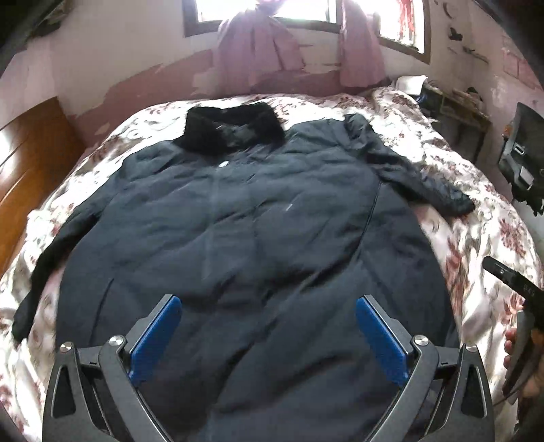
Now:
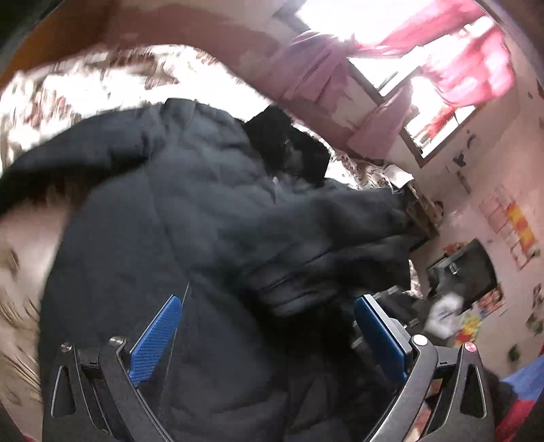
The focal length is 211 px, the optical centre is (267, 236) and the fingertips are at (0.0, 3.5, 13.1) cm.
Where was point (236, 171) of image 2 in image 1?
[168, 181]
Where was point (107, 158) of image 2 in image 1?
[76, 226]
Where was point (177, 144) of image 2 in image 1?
[120, 192]
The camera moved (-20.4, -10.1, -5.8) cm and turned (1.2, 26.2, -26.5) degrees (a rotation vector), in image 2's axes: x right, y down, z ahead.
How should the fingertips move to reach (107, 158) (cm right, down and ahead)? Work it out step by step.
In image 1: (76, 226)
Lens distortion: too large to triangulate
Estimated depth ~ 14.0 cm
Right of the camera ~ -14.5 cm
Down from the camera ~ -7.1 cm
From the fingertips = (right, down, depth) - fingertips = (-14.5, -7.1, 14.0) - (0.0, 3.5, 13.1) = (-14.5, -10.6, 0.9) cm
Would closing now pinch that exact spot? no
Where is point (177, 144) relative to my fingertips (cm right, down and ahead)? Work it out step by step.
In image 1: (120, 192)
Lens distortion: too large to triangulate
Estimated depth ~ 23.5 cm
Right of the camera ~ -11.6 cm
Down from the camera ~ -11.8 cm
From the fingertips = (right, down, depth) - fingertips = (-11.6, -11.8, 23.5) - (0.0, 3.5, 13.1) = (-11.6, -15.3, 10.4) cm
Would closing now pinch that exact spot? no
